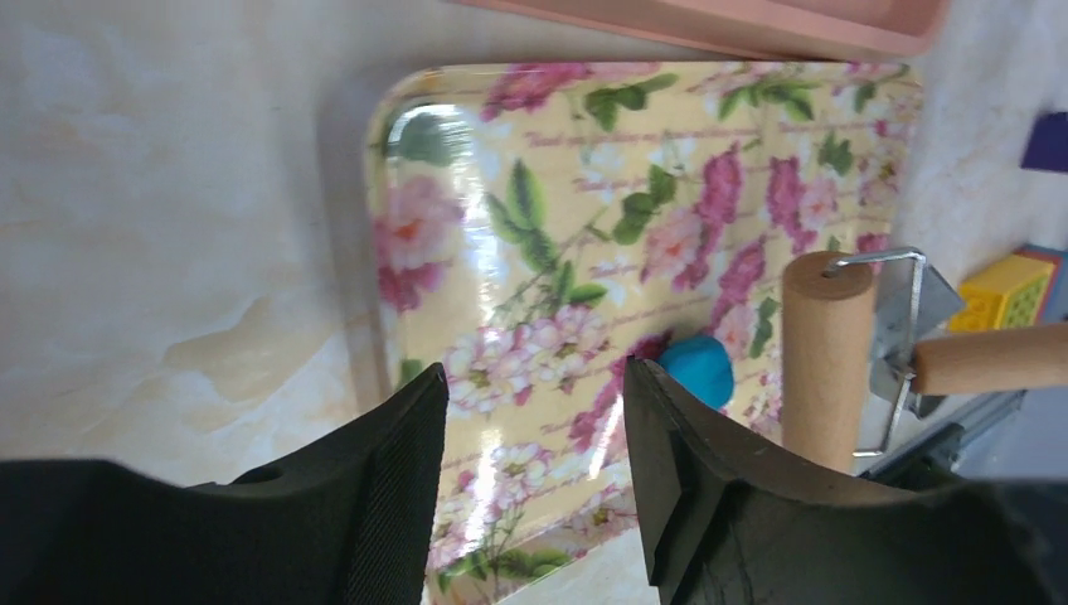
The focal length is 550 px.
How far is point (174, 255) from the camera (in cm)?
13.9
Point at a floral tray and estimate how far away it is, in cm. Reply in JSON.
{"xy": [602, 195], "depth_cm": 20.7}
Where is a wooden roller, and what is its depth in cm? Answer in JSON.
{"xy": [829, 303], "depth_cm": 18.5}
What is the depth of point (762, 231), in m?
0.268
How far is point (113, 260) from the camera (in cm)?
13.3
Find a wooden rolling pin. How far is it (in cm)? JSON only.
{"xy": [1003, 359], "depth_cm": 19.7}
